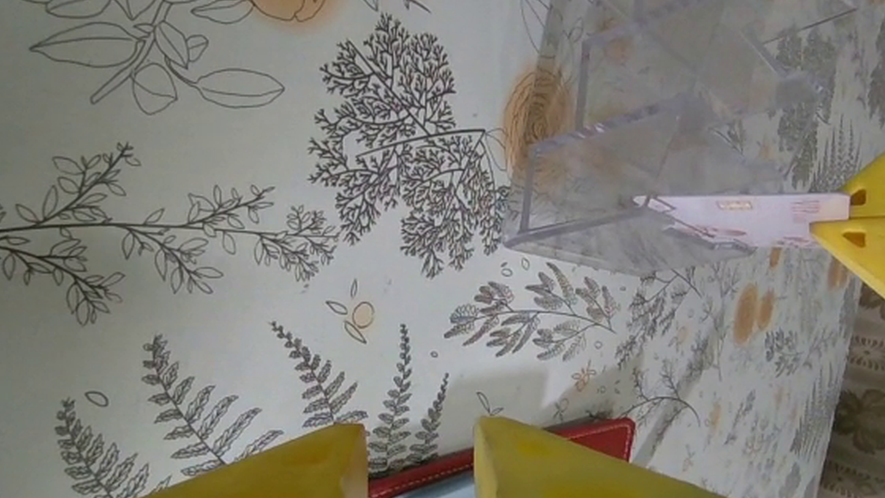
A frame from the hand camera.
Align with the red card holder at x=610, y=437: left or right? right
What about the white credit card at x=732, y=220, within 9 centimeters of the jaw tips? No.
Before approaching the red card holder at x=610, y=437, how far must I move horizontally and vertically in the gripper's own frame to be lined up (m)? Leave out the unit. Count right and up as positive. [0.083, -0.123]
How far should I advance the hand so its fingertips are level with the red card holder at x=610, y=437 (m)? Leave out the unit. 0.127
